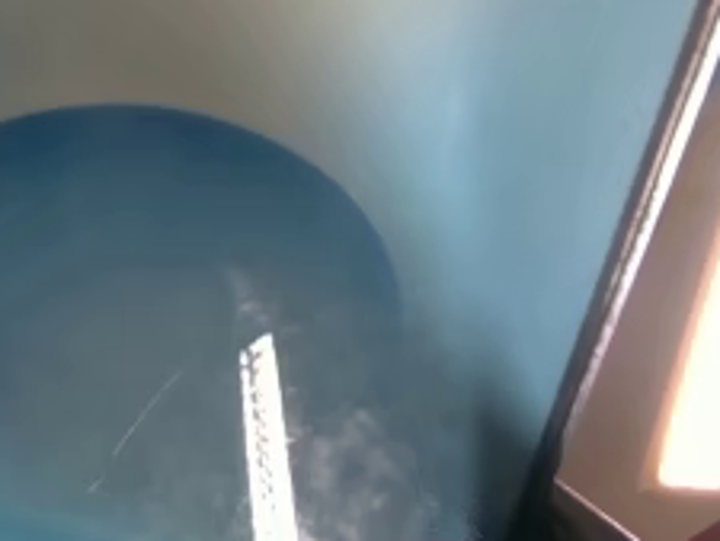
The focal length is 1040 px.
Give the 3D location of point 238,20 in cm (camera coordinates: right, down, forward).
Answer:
(-0.7, -1.5, 6.0)

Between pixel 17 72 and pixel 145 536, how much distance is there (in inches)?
1.68

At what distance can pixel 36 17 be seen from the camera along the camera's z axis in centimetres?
5.8

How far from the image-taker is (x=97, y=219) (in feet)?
0.220

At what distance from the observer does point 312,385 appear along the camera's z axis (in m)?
0.078

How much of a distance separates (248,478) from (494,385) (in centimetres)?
2.0

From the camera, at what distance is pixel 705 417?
2.035 m

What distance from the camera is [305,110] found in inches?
2.54

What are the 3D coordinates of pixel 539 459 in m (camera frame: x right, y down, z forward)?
(0.013, 0.014, 0.085)

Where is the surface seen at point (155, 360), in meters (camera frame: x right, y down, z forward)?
(-0.015, 0.007, 0.075)

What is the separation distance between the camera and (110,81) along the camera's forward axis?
6.1 cm

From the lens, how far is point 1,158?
0.207 feet

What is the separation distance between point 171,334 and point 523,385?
2.6cm

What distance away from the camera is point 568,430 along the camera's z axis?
84mm

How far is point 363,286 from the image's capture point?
7.4cm
